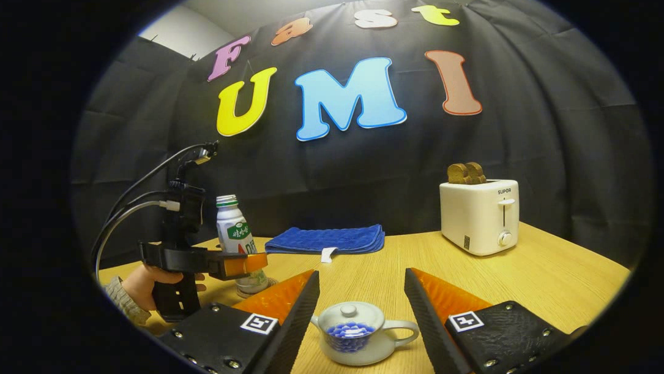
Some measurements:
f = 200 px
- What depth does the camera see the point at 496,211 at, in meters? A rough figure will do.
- about 0.25 m
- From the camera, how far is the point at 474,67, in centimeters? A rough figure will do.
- about 45 cm
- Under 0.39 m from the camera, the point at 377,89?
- no
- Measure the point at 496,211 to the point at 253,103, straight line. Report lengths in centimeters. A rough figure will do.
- about 84 cm
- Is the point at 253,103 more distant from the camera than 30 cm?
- yes
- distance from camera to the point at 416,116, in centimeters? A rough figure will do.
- about 52 cm
